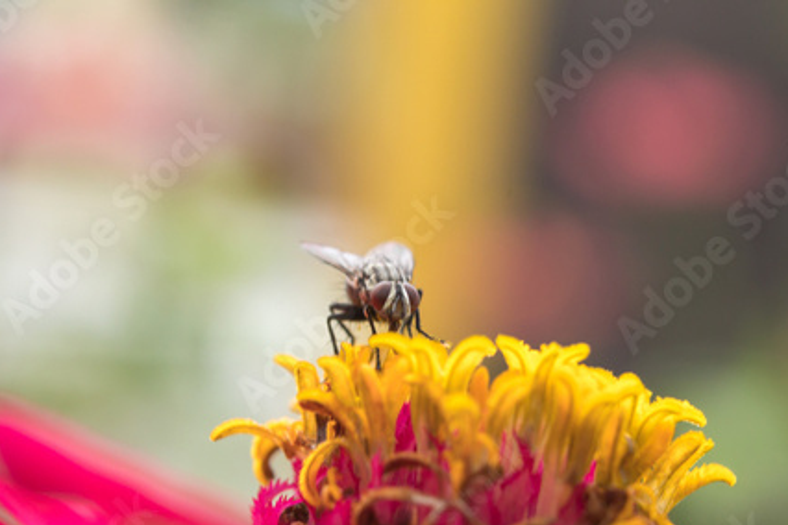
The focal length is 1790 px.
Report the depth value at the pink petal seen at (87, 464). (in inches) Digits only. 3.3
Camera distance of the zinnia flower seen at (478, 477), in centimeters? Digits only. 8.3
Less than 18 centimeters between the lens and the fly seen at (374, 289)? Yes
